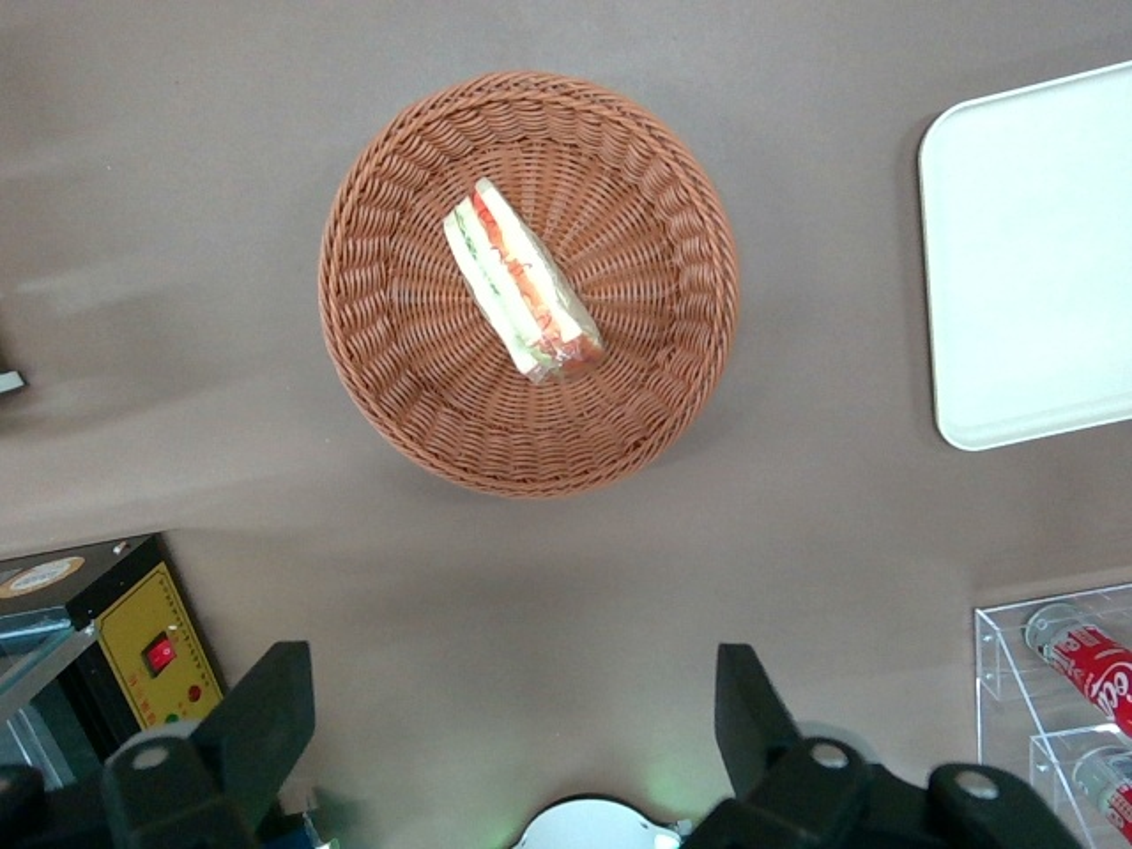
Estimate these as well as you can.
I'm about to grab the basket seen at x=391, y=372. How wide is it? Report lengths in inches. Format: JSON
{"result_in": 11.4}
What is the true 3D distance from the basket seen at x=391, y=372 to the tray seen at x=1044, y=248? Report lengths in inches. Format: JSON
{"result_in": 19.8}
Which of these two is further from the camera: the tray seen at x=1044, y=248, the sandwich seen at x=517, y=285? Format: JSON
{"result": "tray"}
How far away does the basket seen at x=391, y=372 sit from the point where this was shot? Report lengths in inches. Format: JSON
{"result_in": 20.6}
